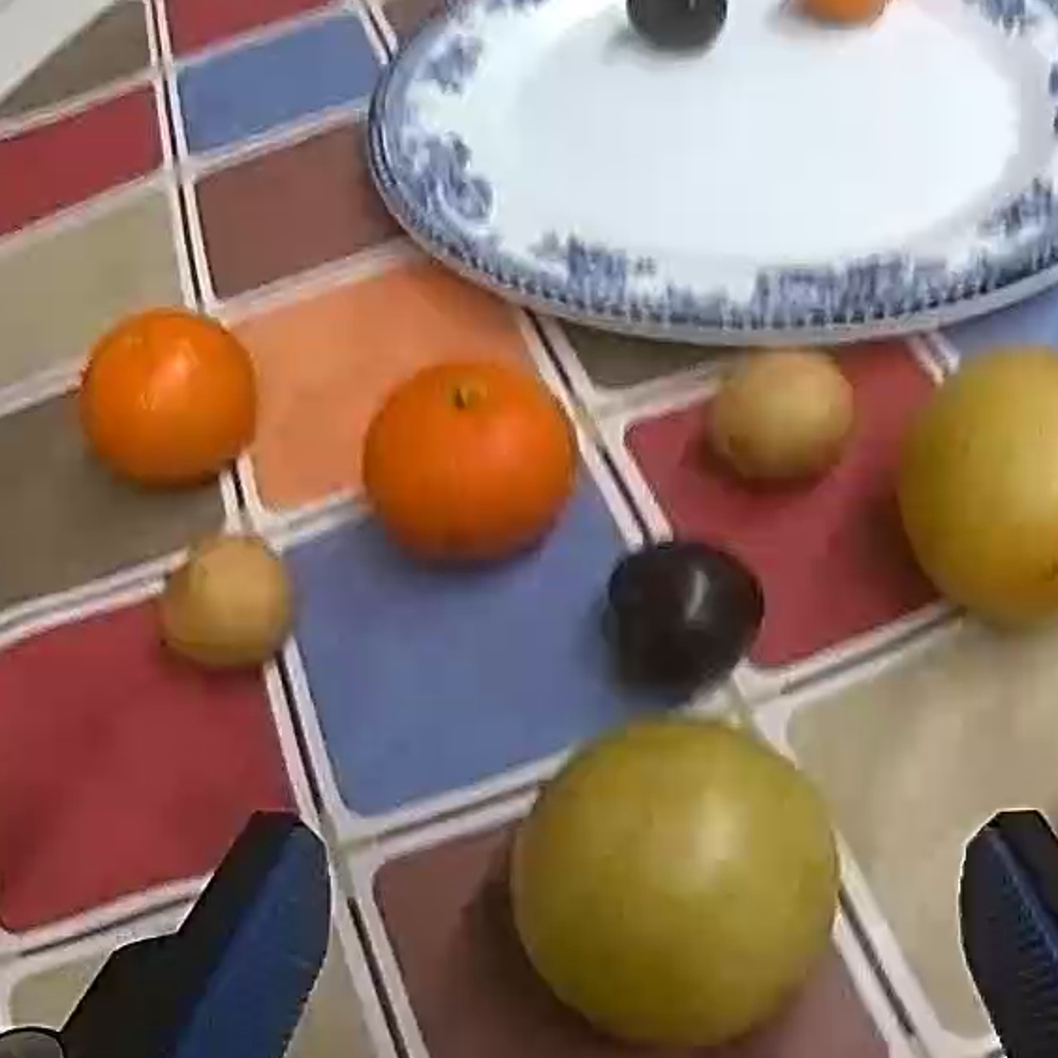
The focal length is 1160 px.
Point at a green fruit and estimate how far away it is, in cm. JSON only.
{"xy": [675, 871], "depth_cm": 14.7}
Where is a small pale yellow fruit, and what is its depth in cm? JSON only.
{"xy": [226, 609], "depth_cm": 20.0}
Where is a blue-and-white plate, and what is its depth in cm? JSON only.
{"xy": [914, 168], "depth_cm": 28.6}
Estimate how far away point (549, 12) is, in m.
0.340
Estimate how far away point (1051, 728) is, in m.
0.196
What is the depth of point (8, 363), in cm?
27.7
